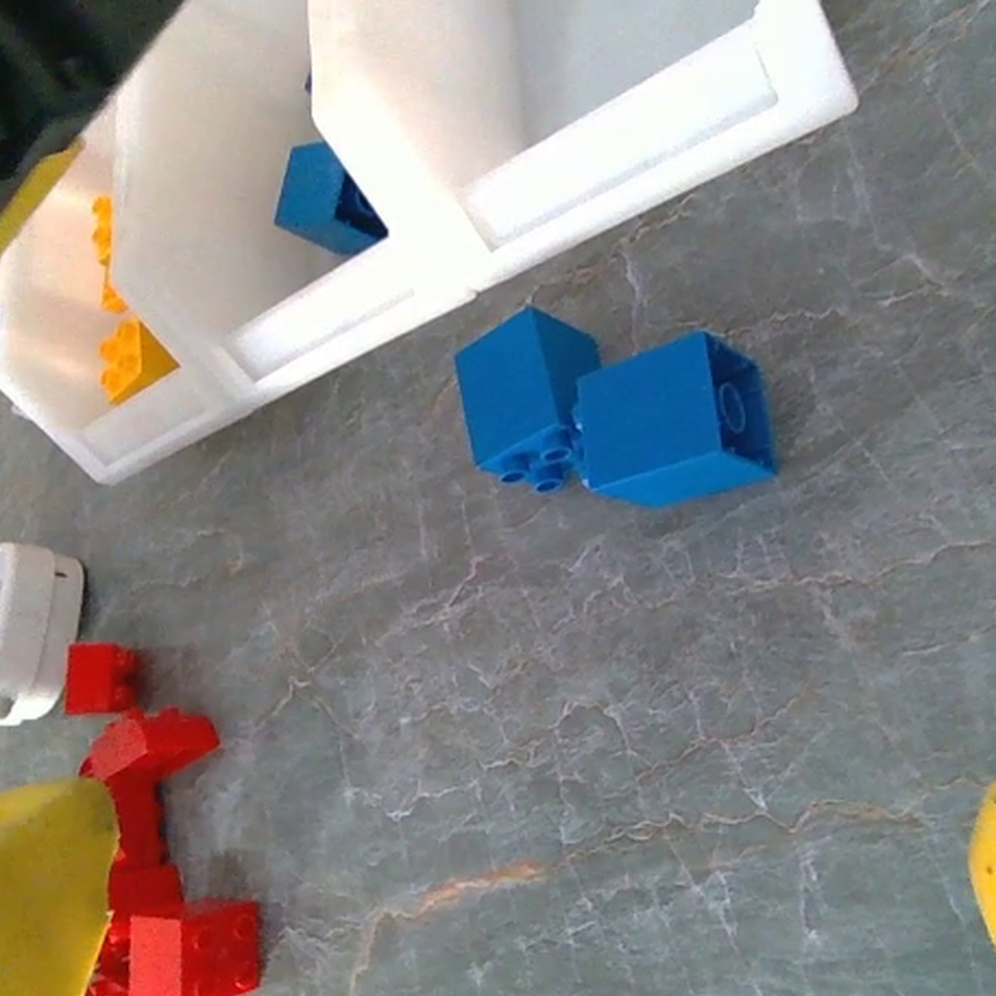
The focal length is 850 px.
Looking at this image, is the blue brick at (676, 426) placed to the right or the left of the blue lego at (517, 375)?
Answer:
Right
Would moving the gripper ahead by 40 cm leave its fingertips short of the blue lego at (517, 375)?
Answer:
No
